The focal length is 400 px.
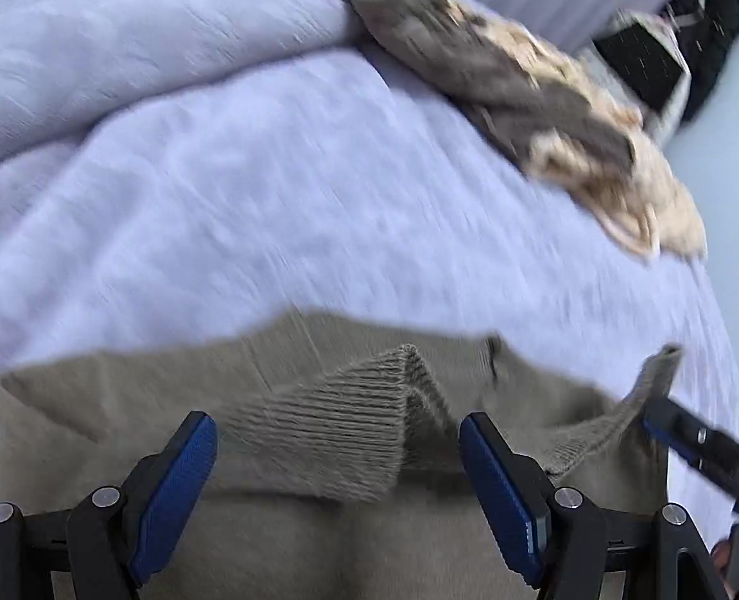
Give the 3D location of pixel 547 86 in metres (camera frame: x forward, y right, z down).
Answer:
(0.521, 0.290, -0.338)

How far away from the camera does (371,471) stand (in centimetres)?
13.1

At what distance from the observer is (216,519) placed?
13.9cm

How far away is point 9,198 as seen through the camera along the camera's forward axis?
0.513 feet

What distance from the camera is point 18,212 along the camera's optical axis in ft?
0.527

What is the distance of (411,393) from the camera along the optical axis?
0.428ft

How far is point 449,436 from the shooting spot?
13.8 centimetres

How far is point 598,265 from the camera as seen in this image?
0.358 metres

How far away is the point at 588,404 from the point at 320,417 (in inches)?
9.48

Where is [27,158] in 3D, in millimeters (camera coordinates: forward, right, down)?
(167, -210, -92)

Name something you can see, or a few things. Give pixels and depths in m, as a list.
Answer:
- ribbed hem (334, 419): 0.127 m
- lilac bedspread (180, 207): 0.198 m
- taupe knit sweater (307, 568): 0.145 m

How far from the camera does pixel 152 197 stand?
0.200 meters

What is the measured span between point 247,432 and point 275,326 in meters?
0.074

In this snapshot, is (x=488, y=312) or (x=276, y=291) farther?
(x=488, y=312)

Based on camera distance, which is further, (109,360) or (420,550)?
(420,550)

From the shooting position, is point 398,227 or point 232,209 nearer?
point 232,209

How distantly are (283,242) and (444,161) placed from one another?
19.9cm

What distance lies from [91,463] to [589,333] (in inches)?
14.22
